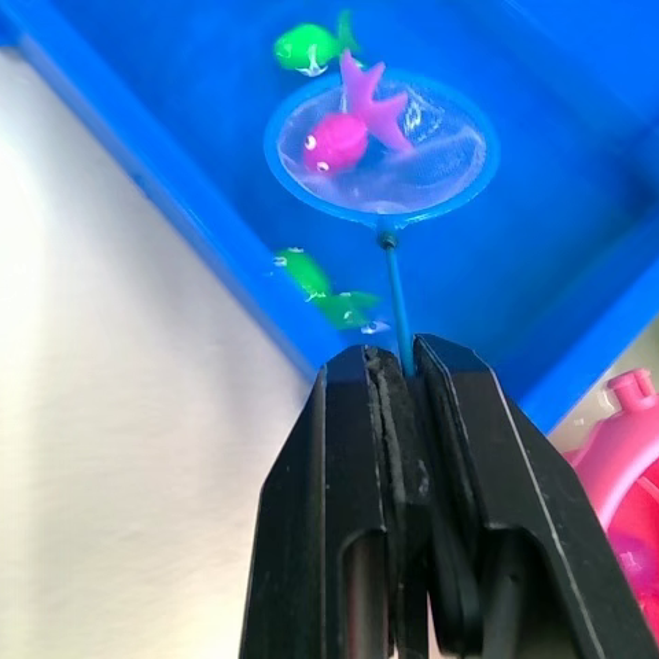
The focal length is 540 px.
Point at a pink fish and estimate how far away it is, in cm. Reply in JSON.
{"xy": [350, 128], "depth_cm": 18.4}
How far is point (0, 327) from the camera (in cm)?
19.8
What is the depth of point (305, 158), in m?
0.179
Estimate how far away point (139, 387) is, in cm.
19.7
